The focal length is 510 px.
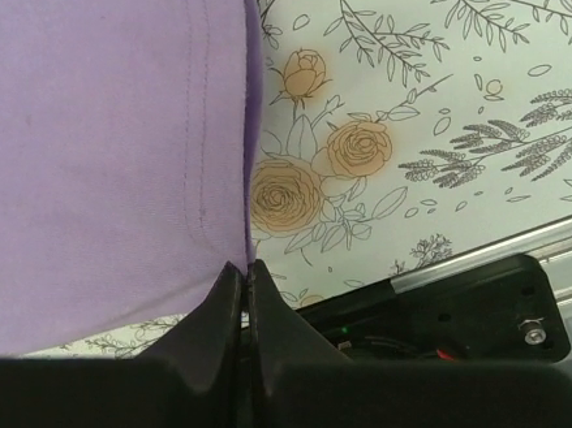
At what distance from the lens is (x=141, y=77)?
0.196m

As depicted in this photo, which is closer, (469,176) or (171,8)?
(171,8)

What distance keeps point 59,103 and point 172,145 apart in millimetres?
49

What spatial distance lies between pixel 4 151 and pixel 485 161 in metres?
0.204

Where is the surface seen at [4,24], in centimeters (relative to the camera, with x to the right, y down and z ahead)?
(-10.7, -7.2, 18.4)

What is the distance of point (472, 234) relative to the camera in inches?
9.37

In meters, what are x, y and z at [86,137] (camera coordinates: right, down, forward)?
(-0.084, -0.032, 0.208)

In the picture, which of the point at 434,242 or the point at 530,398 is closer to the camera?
the point at 530,398

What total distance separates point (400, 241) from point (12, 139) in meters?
0.178

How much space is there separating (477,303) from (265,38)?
16.2cm

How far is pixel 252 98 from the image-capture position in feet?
0.662

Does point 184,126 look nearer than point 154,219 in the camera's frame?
Yes

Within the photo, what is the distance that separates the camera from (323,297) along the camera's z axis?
10.26 inches

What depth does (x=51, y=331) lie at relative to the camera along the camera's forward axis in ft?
0.863

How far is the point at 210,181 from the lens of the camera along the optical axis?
219 millimetres

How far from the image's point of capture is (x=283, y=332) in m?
0.091

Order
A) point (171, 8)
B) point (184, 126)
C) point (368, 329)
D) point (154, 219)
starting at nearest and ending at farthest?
1. point (171, 8)
2. point (184, 126)
3. point (154, 219)
4. point (368, 329)

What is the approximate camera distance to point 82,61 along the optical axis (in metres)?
0.192

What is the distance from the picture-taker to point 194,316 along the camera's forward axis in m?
0.098

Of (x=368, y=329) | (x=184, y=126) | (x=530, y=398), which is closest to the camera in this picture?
(x=530, y=398)

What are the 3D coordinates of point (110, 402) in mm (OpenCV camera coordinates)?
(-11, 12, 32)

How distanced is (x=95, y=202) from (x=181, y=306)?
0.068m

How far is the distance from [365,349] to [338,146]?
10.3 centimetres
